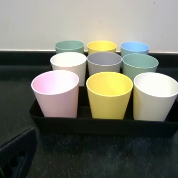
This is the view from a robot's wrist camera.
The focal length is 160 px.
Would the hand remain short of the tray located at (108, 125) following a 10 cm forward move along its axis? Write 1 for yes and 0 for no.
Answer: 1
